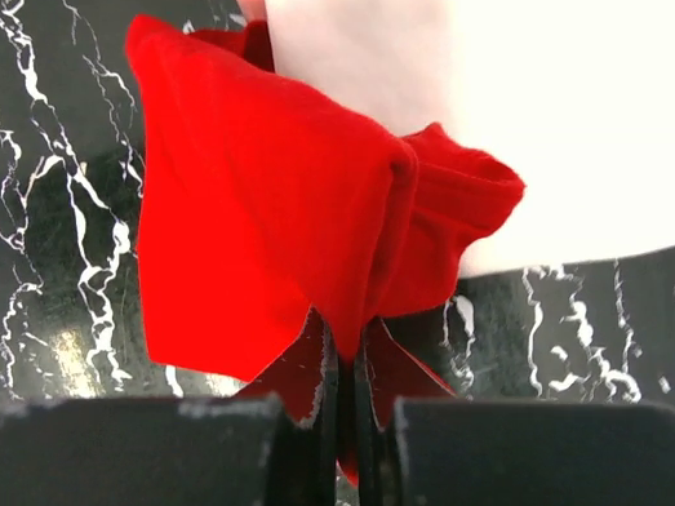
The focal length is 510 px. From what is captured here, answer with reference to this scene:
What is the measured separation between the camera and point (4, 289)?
345 millimetres

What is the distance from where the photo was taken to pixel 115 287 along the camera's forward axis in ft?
1.106

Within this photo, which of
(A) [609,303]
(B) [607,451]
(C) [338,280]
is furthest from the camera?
(A) [609,303]

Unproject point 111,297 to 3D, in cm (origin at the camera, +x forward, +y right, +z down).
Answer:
(33.9, -15.0, 2.9)

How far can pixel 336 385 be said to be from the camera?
0.289 ft

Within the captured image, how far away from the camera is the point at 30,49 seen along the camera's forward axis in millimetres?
313

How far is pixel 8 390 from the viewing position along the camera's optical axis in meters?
0.358

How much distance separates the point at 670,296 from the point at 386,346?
28.1 cm

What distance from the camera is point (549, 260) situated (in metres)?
0.276

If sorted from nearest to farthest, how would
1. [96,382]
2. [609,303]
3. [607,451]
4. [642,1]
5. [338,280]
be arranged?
1. [607,451]
2. [338,280]
3. [642,1]
4. [609,303]
5. [96,382]

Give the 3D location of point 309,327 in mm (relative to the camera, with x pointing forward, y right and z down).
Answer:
(119, -7, 17)

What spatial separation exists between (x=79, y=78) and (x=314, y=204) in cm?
25.6

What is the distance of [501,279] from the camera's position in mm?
312

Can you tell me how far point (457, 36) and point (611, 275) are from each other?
0.577 feet

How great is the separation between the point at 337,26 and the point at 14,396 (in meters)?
0.330

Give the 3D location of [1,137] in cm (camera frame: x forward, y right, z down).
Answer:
(32.5, -21.5, -7.4)

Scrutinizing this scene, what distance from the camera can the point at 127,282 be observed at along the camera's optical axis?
0.336m

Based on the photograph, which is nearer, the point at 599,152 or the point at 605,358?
the point at 599,152

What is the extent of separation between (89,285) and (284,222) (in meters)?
0.248

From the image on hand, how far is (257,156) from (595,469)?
131mm

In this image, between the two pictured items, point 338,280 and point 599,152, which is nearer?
point 338,280

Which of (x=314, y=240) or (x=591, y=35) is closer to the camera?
(x=314, y=240)

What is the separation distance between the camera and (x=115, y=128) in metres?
0.317
